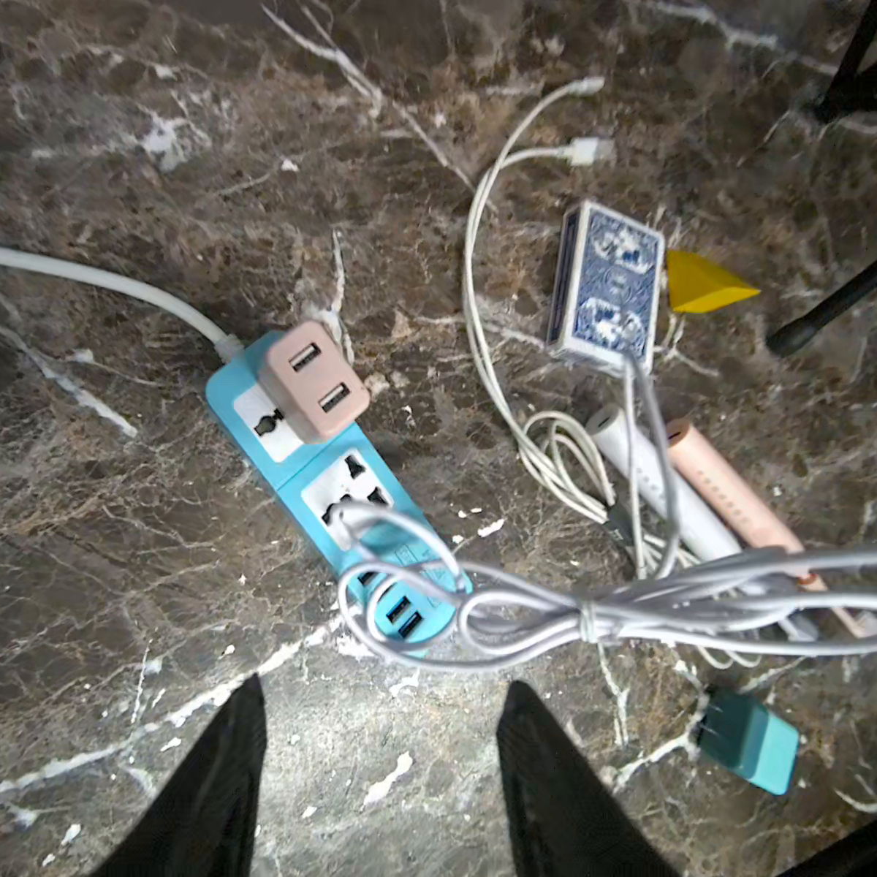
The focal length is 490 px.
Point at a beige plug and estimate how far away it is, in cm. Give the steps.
Pixel: (315, 388)
Edges: (280, 338), (343, 430)
Span in pixels = √((343 - 280)² + (430 - 338)²) = 112 px
True span ≈ 4.0 cm
Depth = focal length × true span / span in pixels = 490 × 4.0 / 112 = 17.5 cm
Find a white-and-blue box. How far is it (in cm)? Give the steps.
Pixel: (612, 248)
Edges: (596, 368), (618, 213)
Span in pixels = √((618 - 596)² + (368 - 213)²) = 157 px
True span ≈ 9.5 cm
Depth = focal length × true span / span in pixels = 490 × 9.5 / 157 = 29.6 cm
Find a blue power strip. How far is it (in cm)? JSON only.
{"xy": [295, 464], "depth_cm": 22.5}
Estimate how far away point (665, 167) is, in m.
0.352
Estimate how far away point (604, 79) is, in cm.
34.3
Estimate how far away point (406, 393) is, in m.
0.278
